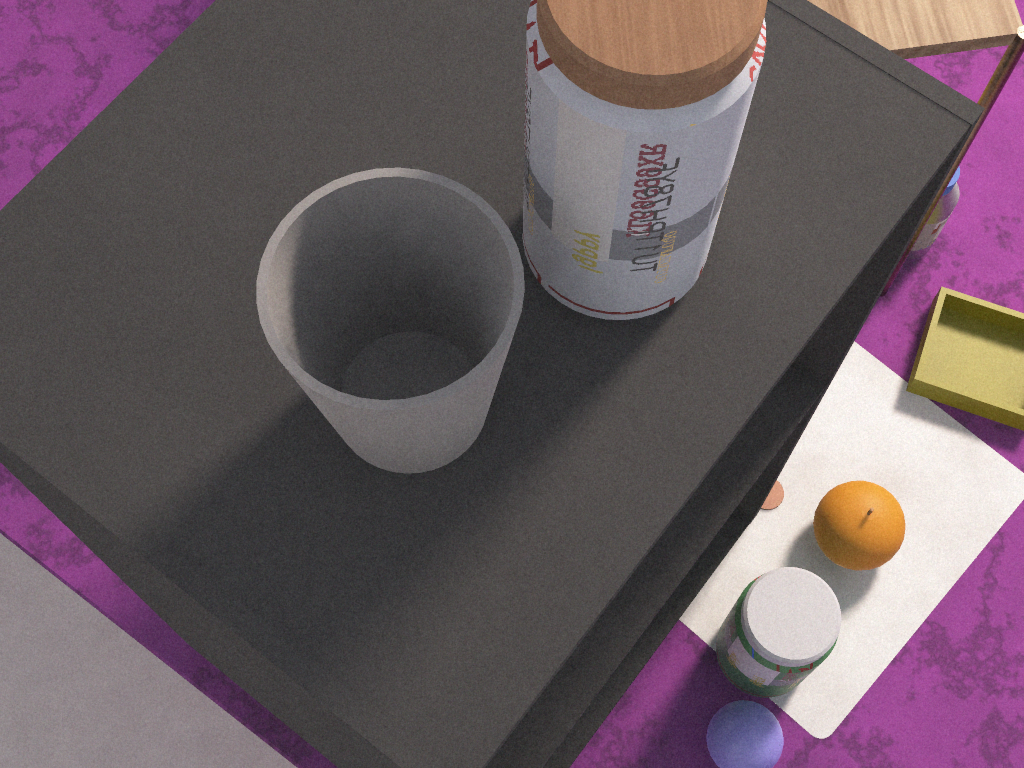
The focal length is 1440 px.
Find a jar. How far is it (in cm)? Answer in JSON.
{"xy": [778, 632], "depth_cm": 88.0}
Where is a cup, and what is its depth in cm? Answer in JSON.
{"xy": [394, 311], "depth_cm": 48.5}
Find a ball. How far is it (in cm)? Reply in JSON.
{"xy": [744, 736], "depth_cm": 92.3}
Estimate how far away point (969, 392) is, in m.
1.037
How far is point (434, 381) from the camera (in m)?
0.491
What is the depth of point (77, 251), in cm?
51.3
